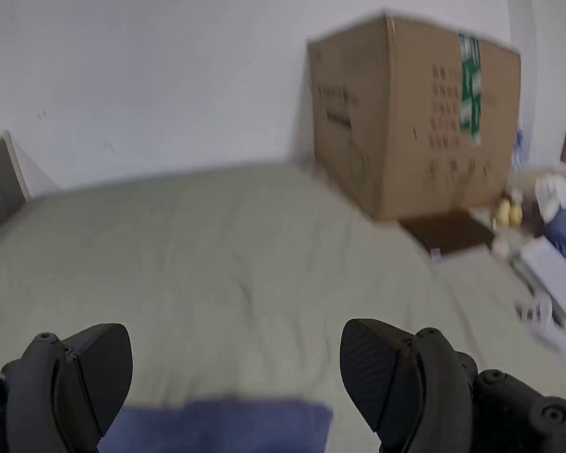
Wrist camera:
Tell me the distance from the viewpoint to point 159,379.
=> 0.322 meters
I'd like the distance from the camera to point 442,281.
=> 0.482 meters
Who is nearer to the camera, point 189,409 or point 8,202?
=> point 189,409
How far away from the viewer does point 242,348 sit?
=> 0.382 meters
